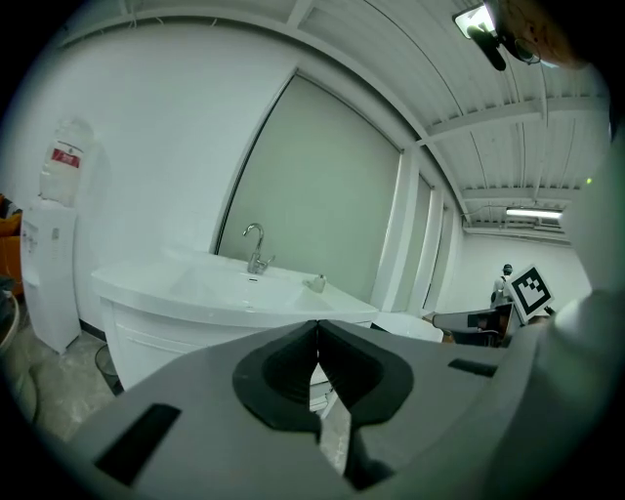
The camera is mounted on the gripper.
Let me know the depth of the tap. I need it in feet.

2.5 ft

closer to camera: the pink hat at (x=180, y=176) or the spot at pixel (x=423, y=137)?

not in view

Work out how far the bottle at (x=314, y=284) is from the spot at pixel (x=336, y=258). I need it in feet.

1.8 ft

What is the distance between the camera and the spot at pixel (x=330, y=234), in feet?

4.1 ft

